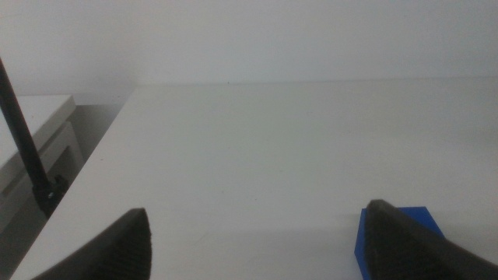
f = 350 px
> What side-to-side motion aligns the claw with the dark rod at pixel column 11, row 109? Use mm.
271 millimetres to the left to line up with the dark rod at pixel column 11, row 109.
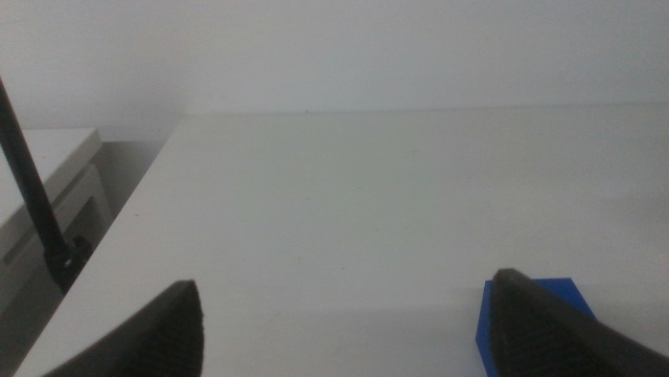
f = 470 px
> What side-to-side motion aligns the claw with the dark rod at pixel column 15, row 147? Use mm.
271 millimetres to the left to line up with the dark rod at pixel column 15, row 147.
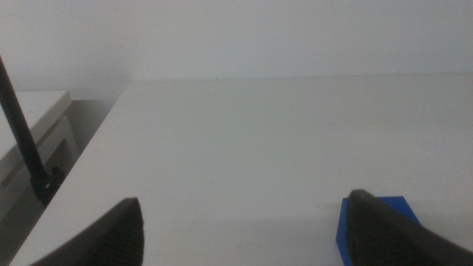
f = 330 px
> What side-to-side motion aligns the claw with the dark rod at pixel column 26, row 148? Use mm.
261 millimetres to the left to line up with the dark rod at pixel column 26, row 148.
